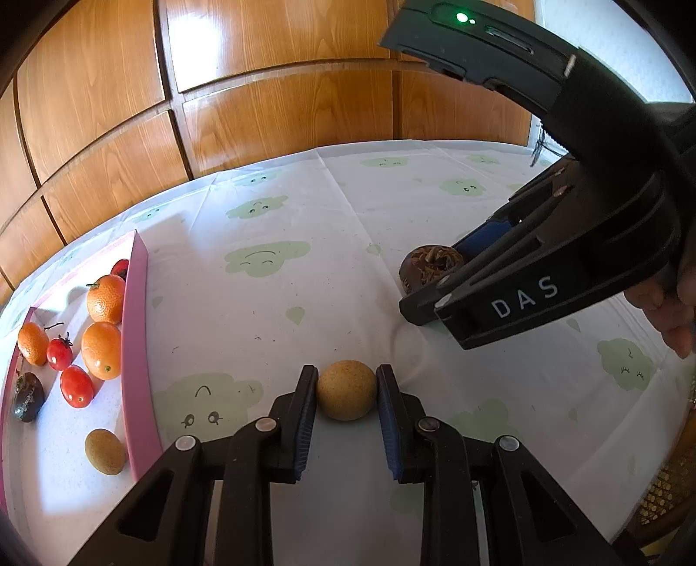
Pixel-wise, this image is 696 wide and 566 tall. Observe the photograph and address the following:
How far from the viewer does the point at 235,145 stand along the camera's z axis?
14.68 inches

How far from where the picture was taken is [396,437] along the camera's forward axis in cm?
7.4

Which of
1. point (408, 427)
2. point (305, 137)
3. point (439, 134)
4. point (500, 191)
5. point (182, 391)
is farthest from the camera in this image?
point (439, 134)

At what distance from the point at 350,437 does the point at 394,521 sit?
0.139ft

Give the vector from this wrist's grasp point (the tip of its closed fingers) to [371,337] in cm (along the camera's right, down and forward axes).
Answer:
(1.4, -1.7, 1.2)

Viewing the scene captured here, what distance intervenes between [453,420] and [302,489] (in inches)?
2.83

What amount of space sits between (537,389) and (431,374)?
62 millimetres

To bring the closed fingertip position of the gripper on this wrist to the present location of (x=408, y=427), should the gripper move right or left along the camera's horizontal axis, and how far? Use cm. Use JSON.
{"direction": "right", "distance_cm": 2.0}

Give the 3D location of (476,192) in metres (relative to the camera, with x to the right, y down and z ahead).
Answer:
(0.153, -0.130, 0.268)

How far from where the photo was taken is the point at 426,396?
0.116m

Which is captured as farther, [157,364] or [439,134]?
[439,134]

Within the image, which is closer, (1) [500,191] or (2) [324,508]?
(2) [324,508]

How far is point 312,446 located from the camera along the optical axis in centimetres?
10.2

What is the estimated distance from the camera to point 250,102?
1.070 feet

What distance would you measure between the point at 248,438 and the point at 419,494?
0.071 m

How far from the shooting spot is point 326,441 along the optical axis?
0.104 meters

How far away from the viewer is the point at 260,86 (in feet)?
1.018

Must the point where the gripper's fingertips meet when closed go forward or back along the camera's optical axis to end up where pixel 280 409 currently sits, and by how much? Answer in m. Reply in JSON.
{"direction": "back", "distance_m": 0.041}

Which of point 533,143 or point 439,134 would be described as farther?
point 533,143

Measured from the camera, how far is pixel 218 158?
0.379 metres

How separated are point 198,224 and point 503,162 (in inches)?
19.00

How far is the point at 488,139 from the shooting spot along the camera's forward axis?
46.2 centimetres

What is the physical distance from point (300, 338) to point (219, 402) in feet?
0.183

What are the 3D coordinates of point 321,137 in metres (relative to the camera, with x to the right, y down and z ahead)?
(-0.043, -0.293, 0.405)

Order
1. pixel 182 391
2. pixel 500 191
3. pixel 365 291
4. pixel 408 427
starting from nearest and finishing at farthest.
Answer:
pixel 408 427 < pixel 182 391 < pixel 365 291 < pixel 500 191

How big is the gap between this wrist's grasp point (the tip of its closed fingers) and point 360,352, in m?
0.013

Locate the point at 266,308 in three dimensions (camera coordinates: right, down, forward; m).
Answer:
(-0.049, 0.003, 0.161)
